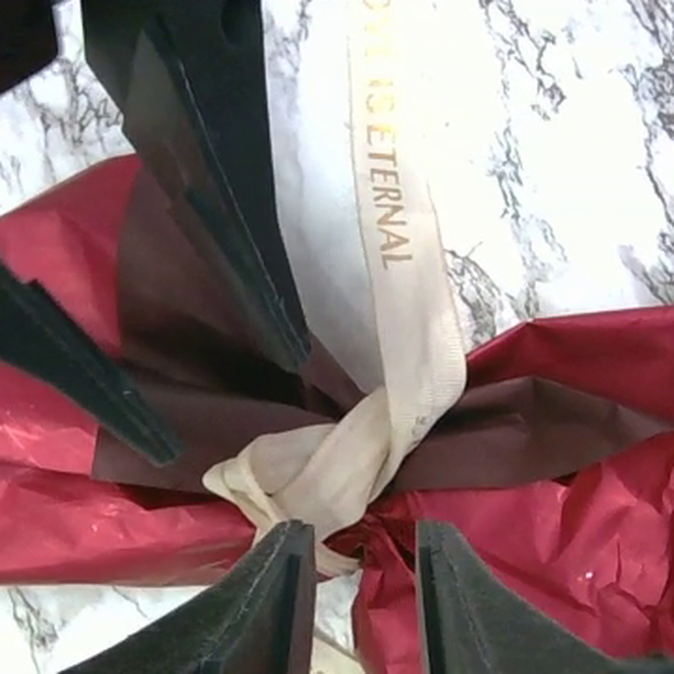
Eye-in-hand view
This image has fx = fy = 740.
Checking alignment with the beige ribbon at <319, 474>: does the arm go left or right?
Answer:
left
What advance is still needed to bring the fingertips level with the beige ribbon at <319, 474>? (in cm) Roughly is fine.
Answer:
4 cm
